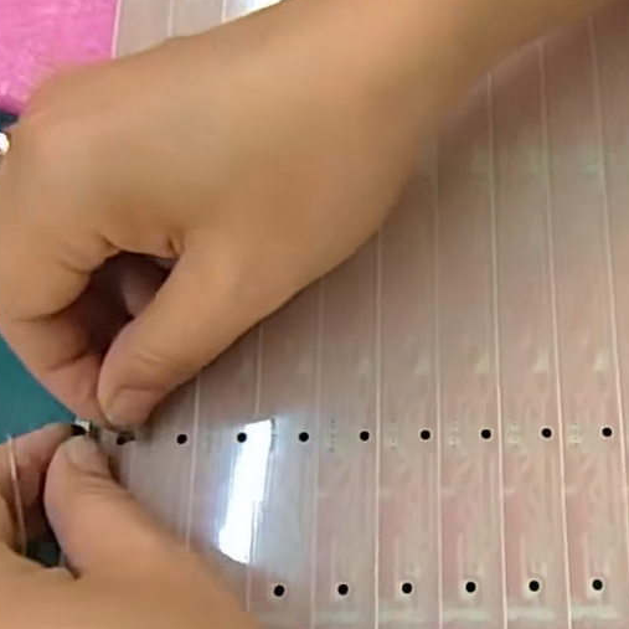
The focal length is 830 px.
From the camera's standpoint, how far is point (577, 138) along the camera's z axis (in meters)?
0.256

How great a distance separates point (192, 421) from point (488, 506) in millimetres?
87

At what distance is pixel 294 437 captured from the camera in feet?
0.778

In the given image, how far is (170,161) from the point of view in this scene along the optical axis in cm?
18.7

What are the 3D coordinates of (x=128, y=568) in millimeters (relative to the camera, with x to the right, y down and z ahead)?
(-38, 54, 179)

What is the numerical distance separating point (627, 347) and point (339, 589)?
0.107 metres

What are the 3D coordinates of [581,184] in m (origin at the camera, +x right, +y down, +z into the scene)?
(0.083, -0.040, 0.252)

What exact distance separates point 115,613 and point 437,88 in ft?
0.435

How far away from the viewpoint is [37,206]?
7.63 inches

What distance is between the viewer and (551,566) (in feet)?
0.691

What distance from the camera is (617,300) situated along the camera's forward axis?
235 mm

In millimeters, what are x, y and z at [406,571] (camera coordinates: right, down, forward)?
(25, 70, 217)

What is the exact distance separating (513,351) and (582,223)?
4.7 cm

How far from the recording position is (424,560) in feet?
0.713

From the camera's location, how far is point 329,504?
0.228m

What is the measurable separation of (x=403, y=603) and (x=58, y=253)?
0.120m

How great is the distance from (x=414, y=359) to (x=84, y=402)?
8.9 centimetres

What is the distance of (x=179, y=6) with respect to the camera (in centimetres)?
29.8
